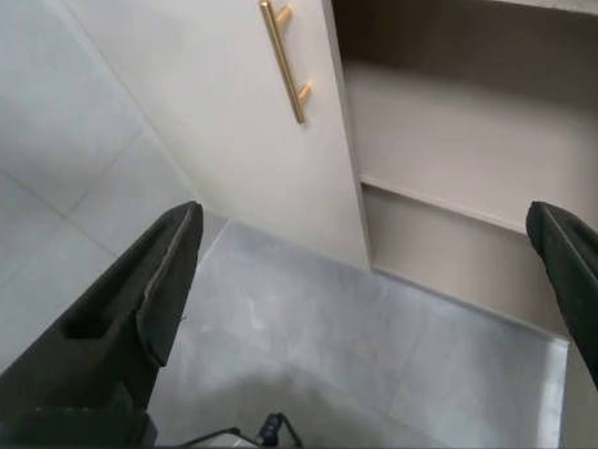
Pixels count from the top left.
Input: Please identify which of the point at (533,102) and the point at (378,393) is nearest the camera.
Output: The point at (533,102).
Input: Please identify which of the point at (432,215) and the point at (471,68) is nearest the camera.
Output: The point at (471,68).
Input: Please identify which of the point at (24,85) and the point at (320,214) is nearest the camera.
Output: The point at (24,85).
Input: From where this photo was taken, how far away is the point at (82,33) (centimeters)?
Output: 63 cm.
Input: how far is the point at (533,102) from the point at (24,85) in real life
(in centimeters)
Output: 74 cm.
